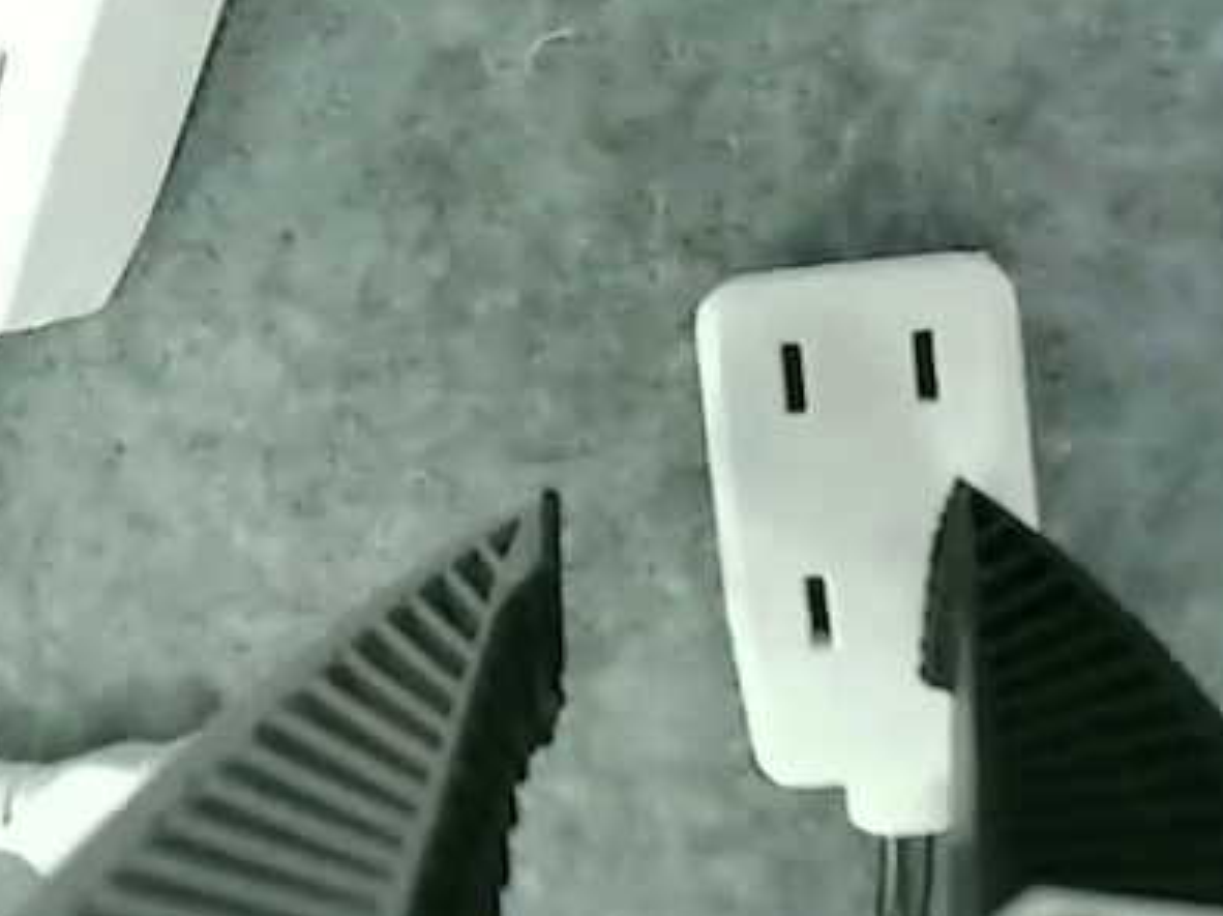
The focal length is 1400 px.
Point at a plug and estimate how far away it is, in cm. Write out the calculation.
Location: (864, 383)
Edges: (852, 266), (908, 834)
Size in pixels = sqrt((908 - 852)**2 + (834 - 266)**2) = 571 px
Real size ~ 5.9 cm
Depth = focal length * real size / size in pixels = 1400 * 5.9 / 571 = 14.5 cm
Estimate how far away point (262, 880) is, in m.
0.083
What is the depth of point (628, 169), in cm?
15.0
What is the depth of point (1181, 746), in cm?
9.5
